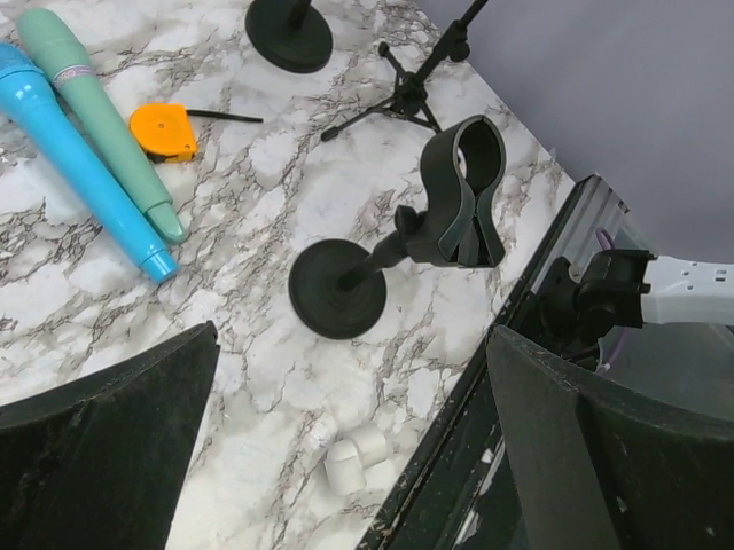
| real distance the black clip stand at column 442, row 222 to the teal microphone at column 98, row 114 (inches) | 12.9 |
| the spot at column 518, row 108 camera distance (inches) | 30.0 |
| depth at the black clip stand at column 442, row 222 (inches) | 11.2 |
